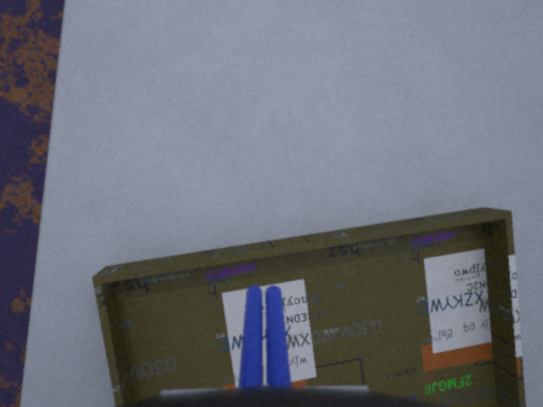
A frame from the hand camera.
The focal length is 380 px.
Distance the end effector must still advance to come level with the tray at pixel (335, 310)?
17.0 cm

You're looking through the wrist camera. How would you move to aim straight at the spot at pixel (270, 22)?
0.6 cm right; 11.3 cm up

Robot, how far forward along the tool axis is the spot at pixel (270, 22) from your fingertips?
20.0 cm

How much approach distance remains between the fingertips and the spot at pixel (95, 63)?
18.3 cm

